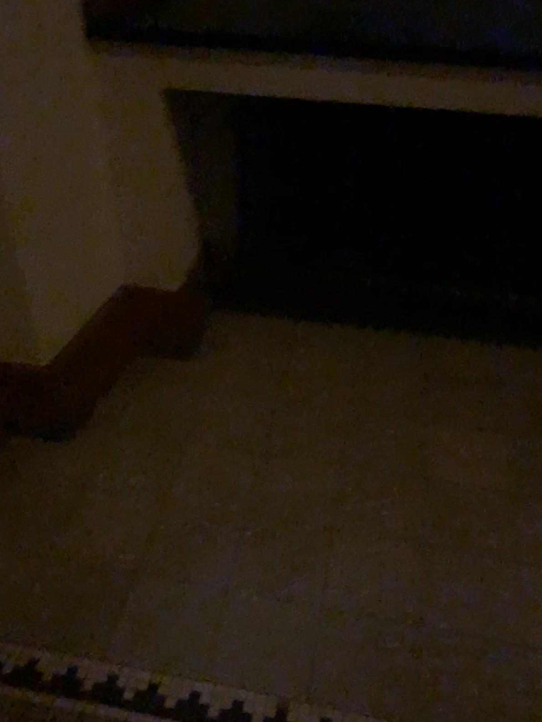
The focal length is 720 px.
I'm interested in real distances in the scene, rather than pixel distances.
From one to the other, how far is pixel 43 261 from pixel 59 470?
51cm

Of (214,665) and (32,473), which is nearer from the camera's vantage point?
(214,665)

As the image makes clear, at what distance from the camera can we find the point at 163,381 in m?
2.03

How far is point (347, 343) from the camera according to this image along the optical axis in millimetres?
2188

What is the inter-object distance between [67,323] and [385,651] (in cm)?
106

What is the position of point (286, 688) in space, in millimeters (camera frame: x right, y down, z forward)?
(28, 615, 1363)

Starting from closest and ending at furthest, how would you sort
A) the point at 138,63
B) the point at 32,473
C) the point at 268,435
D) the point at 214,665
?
1. the point at 214,665
2. the point at 138,63
3. the point at 32,473
4. the point at 268,435

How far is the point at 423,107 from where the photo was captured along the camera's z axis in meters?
1.63

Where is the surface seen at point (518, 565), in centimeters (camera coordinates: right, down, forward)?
(54, 45, 159)

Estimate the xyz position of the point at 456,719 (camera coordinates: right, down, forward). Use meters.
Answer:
(0.34, 0.65, 1.33)

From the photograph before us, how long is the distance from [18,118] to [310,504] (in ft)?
3.46

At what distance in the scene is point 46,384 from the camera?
180 cm

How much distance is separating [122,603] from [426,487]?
2.49ft

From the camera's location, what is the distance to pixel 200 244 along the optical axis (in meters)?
2.10

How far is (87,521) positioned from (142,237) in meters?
0.77

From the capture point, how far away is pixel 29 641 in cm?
142

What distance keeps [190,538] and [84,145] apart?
0.93 m

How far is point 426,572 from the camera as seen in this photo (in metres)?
1.57

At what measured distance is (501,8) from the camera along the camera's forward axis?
2202mm

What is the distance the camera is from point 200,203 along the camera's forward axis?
2037 millimetres

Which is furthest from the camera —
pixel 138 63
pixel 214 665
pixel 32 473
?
pixel 32 473

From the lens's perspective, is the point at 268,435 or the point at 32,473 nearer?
the point at 32,473

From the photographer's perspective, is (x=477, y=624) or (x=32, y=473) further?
(x=32, y=473)
